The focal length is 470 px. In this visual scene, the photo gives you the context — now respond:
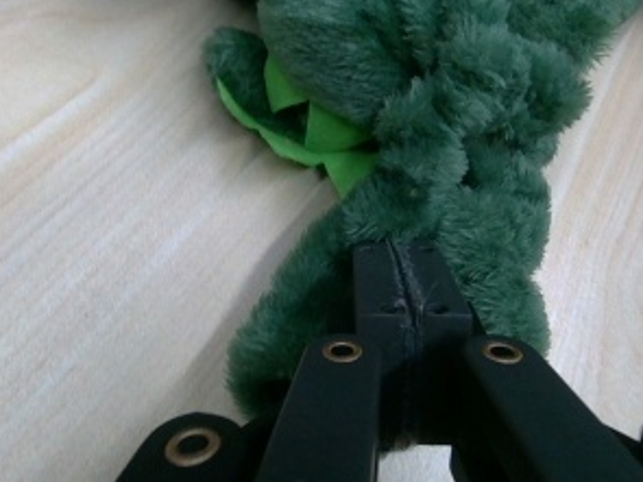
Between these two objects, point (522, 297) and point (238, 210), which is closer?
point (522, 297)

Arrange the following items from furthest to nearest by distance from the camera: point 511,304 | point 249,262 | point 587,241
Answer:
point 587,241 → point 249,262 → point 511,304

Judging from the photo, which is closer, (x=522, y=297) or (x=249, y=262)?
(x=522, y=297)

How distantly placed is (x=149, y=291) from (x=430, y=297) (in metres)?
0.06

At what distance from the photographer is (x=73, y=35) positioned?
0.13 m

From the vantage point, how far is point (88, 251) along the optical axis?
0.351ft

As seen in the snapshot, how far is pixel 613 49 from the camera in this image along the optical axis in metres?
0.17

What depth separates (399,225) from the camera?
0.10m

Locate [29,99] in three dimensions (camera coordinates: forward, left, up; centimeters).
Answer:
(11.9, 7.1, 3.4)

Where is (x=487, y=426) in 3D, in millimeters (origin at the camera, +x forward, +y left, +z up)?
(60, -22, -24)

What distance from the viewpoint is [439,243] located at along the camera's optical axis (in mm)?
95

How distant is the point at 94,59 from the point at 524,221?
115 mm

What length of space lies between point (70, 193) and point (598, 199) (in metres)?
0.15

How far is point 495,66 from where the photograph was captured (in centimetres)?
9.2

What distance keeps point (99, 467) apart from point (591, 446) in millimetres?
85

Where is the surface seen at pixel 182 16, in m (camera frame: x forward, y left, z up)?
(0.139, 0.040, 0.065)

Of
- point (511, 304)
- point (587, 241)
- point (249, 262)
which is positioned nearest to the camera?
point (511, 304)

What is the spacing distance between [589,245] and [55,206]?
0.14 meters

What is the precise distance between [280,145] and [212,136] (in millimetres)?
18

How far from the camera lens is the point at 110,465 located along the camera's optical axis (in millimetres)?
92

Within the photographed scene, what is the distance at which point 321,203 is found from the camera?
12.2cm

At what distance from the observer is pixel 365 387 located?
0.06 m

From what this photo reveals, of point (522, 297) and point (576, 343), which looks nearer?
point (522, 297)
